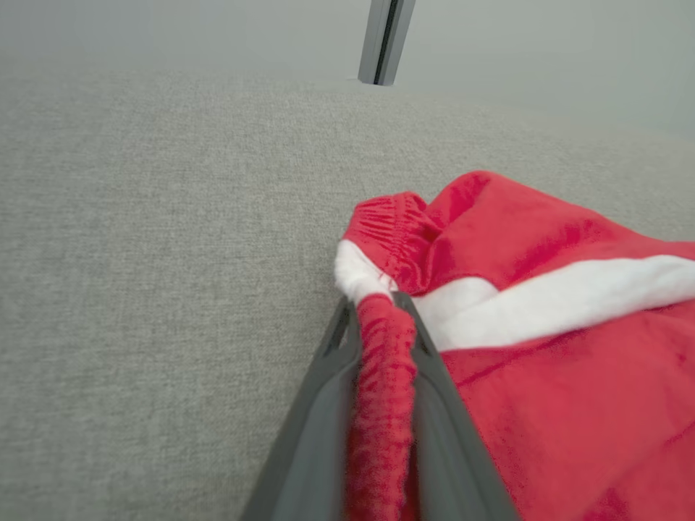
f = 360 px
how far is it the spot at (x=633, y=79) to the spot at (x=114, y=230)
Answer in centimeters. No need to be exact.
93 cm
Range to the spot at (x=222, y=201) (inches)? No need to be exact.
7 in
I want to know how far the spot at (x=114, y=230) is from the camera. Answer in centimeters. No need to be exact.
15 cm
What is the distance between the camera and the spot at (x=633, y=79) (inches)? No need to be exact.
26 in
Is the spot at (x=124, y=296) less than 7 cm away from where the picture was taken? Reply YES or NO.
NO
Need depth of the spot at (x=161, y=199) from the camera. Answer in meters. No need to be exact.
0.17 m
